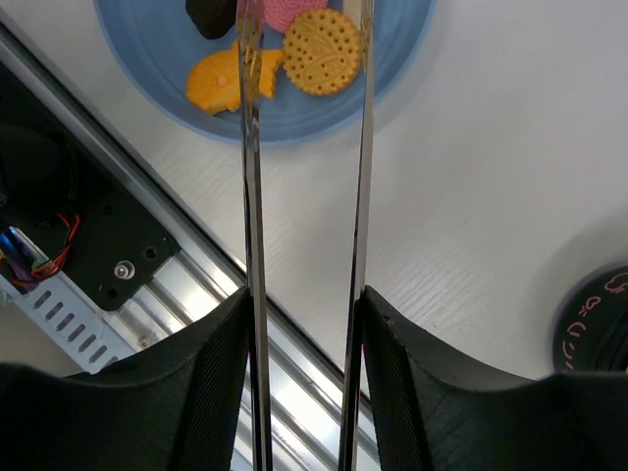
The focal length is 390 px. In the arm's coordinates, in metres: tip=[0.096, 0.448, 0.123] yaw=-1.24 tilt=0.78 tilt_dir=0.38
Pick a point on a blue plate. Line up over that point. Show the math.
Blue plate: pixel (155, 43)
Spot straight below the gripper: (314, 252)
Error right in the picture ~ -0.100 m
Error up in the picture ~ 0.132 m
Picture right, in the arm's axes = (cos(yaw), sin(yaw)) = (cos(-1.24), sin(-1.24)) = (0.325, -0.946)
Picture up, in the arm's axes = (-sin(yaw), cos(yaw)) = (0.946, 0.325)
Move = error right * picture right + error up * picture up = -0.100 * (0.325, -0.946) + 0.132 * (0.946, 0.325) = (0.092, 0.138) m
Goal = tip + move = (0.096, 0.448) + (0.092, 0.138) = (0.188, 0.586) m
Length of the move = sqrt(0.092**2 + 0.138**2) = 0.166 m
Lined up to begin with (within 0.02 m)? 0.166 >= 0.02, so no
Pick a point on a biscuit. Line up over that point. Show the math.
Biscuit: pixel (321, 41)
Spot straight below the gripper: (314, 252)
Error right in the picture ~ 0.004 m
Error up in the picture ~ 0.126 m
Picture right, in the arm's axes = (cos(yaw), sin(yaw)) = (cos(-1.24), sin(-1.24)) = (0.325, -0.946)
Picture up, in the arm's axes = (-sin(yaw), cos(yaw)) = (0.946, 0.325)
Move = error right * picture right + error up * picture up = 0.004 * (0.325, -0.946) + 0.126 * (0.946, 0.325) = (0.120, 0.037) m
Goal = tip + move = (0.096, 0.448) + (0.120, 0.037) = (0.216, 0.485) m
Length of the move = sqrt(0.120**2 + 0.037**2) = 0.126 m
Lined up to begin with (within 0.02 m)? 0.126 >= 0.02, so no
